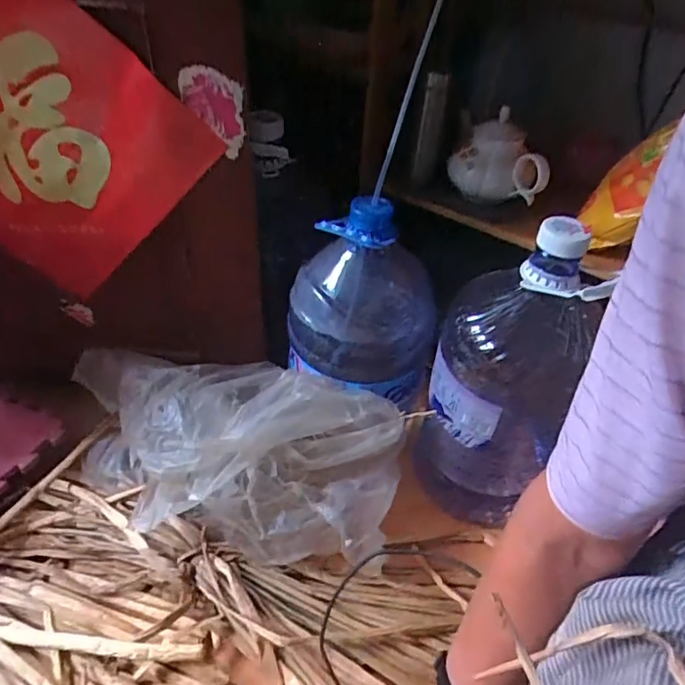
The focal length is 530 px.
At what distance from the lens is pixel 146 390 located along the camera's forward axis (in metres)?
0.834

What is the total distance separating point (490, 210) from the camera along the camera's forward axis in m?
0.841

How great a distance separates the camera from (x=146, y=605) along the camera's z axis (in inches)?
29.04

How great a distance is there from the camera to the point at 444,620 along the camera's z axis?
2.362 ft

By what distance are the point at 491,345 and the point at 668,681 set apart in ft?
1.339

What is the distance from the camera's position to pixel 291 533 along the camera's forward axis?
70.6 centimetres

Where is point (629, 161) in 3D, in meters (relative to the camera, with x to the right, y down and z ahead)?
(0.413, -0.261, 0.764)

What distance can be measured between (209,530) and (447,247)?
21.59 inches

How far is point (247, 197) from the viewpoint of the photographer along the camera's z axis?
0.836 m

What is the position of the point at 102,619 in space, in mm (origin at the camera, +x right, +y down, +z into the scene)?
(-315, 364, 697)

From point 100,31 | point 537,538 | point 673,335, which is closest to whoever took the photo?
point 673,335

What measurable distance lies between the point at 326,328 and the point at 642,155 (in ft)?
1.713

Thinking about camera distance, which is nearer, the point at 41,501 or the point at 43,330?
the point at 41,501

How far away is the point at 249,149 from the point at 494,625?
64.1 centimetres

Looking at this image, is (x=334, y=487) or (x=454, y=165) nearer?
(x=334, y=487)

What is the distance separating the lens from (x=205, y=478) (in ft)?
2.437

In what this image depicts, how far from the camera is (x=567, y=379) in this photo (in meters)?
0.704

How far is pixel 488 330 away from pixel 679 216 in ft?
1.454

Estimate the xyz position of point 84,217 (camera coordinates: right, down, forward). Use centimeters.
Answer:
(-38.8, -18.8, 80.0)

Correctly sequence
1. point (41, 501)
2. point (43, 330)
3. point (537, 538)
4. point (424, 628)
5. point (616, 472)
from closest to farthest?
point (616, 472) → point (537, 538) → point (424, 628) → point (41, 501) → point (43, 330)

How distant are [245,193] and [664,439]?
0.692 meters

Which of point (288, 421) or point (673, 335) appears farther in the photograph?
point (288, 421)

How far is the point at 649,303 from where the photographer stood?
0.842ft
